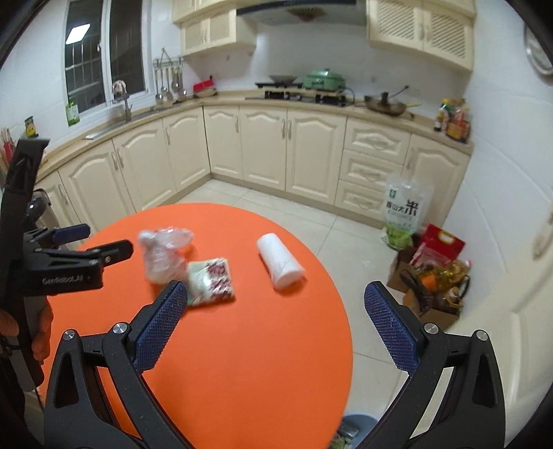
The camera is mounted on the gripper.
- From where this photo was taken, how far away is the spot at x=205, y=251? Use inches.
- Around 13.2 in.
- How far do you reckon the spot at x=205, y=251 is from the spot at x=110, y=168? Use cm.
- They're about 125.9 cm apart.
